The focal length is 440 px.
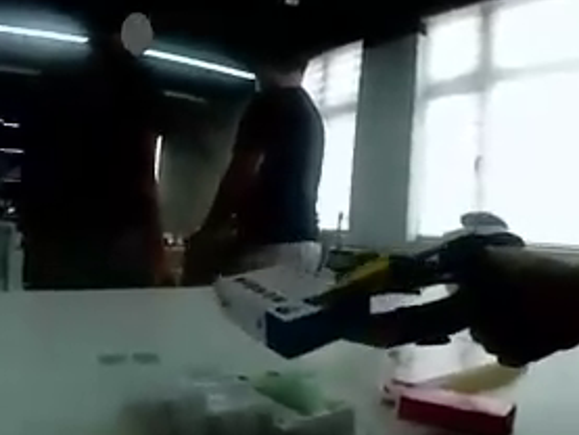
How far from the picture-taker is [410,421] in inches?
15.03

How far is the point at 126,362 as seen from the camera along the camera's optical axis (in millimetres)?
335

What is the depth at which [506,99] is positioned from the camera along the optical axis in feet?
8.677

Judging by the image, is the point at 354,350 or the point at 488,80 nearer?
the point at 354,350

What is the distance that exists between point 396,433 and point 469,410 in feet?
0.234

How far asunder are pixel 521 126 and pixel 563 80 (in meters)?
0.423

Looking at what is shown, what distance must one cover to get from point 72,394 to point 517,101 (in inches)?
115.13

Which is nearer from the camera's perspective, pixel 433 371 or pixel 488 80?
pixel 433 371

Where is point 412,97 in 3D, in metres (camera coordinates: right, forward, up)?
(0.936, 3.313, 0.960)

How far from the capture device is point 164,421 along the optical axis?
0.262m

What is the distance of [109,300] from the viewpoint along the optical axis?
968 millimetres

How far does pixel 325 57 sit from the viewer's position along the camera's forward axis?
14.358 ft

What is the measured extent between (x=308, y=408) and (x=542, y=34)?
2.978 m

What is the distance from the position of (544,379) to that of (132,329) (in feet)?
2.123

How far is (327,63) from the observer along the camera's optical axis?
170.84 inches

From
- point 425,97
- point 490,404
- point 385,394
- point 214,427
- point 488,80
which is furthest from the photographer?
point 425,97

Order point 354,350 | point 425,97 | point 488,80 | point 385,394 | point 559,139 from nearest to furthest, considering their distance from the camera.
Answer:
point 385,394, point 354,350, point 559,139, point 488,80, point 425,97

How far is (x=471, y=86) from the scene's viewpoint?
290.2 cm

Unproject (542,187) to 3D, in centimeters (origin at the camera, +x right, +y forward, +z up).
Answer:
(153.8, 240.0, 20.5)

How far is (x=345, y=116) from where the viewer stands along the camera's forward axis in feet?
13.084

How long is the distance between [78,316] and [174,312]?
0.206 metres

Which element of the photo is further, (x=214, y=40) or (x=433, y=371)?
(x=214, y=40)

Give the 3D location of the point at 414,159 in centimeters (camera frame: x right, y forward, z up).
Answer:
(94.5, 326.7, 44.5)
